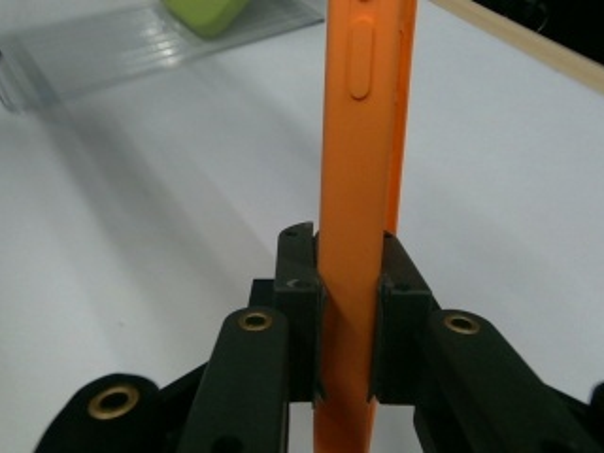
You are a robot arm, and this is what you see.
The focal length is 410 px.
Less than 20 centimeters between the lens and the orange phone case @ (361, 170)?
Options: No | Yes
Yes
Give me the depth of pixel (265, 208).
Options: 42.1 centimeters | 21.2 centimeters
21.2 centimeters
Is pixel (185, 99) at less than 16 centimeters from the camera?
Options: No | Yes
No
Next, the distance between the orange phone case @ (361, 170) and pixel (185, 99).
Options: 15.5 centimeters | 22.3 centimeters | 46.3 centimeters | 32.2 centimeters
22.3 centimeters
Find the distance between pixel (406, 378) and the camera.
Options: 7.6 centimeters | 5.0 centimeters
7.6 centimeters
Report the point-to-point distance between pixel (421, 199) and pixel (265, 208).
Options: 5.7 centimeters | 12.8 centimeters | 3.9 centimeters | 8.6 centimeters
8.6 centimeters
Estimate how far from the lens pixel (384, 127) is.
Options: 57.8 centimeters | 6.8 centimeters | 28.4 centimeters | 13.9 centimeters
6.8 centimeters
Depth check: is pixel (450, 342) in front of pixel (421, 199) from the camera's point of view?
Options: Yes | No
Yes
